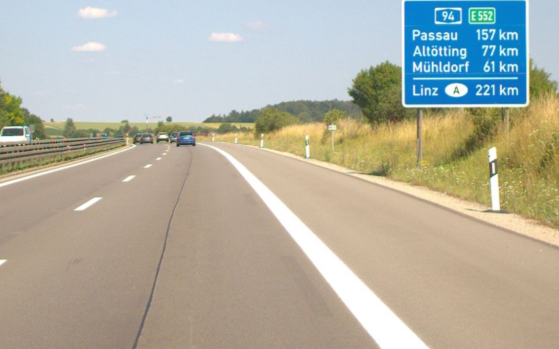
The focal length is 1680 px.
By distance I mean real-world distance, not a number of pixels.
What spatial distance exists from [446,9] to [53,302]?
33.4 meters

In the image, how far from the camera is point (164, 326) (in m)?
12.5

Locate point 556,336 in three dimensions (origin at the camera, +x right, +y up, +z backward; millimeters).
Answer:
(1944, -1126, -11854)

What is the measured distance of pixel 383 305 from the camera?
13.8m

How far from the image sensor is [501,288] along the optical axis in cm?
1503

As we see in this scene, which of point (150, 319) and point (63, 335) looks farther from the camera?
point (150, 319)

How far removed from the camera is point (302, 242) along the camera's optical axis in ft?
67.5

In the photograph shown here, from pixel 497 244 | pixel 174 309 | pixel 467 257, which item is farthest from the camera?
pixel 497 244

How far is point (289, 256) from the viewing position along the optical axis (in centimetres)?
1862

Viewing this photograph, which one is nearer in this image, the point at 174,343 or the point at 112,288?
the point at 174,343

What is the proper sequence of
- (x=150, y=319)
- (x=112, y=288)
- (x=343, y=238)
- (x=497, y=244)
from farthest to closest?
(x=343, y=238) → (x=497, y=244) → (x=112, y=288) → (x=150, y=319)

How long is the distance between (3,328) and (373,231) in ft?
35.0

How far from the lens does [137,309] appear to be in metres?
13.7

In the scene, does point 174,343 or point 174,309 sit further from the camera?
point 174,309

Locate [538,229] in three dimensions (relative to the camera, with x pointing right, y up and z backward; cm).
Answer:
(350, -73, -2285)

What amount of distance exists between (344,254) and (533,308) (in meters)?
5.51

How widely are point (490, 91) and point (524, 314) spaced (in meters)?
33.9

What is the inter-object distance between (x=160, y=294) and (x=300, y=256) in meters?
3.99

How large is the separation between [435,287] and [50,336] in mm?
4447

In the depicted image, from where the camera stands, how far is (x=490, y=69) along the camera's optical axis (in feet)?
153

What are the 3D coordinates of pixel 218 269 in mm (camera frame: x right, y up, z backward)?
(-633, -969, -17328)

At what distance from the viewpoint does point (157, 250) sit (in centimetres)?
1969

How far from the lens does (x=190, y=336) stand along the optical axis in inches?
471
